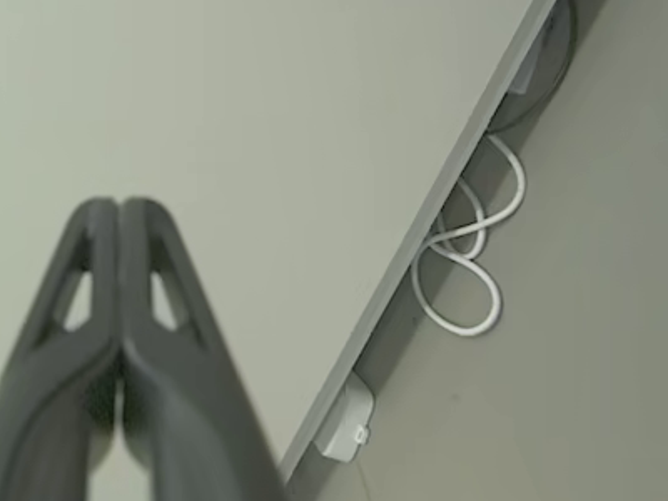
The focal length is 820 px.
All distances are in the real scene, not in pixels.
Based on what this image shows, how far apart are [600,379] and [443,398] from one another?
0.21 m

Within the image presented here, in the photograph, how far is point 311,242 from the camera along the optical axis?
0.85m

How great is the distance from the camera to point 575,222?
0.80 metres

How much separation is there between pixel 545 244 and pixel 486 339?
11.2 centimetres

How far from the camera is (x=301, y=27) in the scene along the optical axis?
73.0cm

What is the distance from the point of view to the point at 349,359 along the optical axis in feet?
3.10

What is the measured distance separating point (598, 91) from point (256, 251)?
1.140 feet

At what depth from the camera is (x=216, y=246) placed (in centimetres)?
82.3

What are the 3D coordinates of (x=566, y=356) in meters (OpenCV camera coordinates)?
(0.192, 0.089, 0.778)

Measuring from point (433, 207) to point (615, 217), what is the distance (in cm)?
17.1

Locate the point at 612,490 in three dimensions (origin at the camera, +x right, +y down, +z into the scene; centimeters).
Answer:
(20.4, 18.1, 70.5)

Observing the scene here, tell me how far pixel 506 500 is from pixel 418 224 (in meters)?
0.27

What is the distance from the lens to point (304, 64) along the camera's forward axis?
74.9 cm

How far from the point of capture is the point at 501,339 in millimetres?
853

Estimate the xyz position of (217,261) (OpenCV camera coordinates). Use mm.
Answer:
(-117, 11, 829)

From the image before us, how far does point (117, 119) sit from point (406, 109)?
0.27 m

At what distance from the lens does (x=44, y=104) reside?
69.5 centimetres

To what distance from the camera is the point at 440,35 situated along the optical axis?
77.4cm
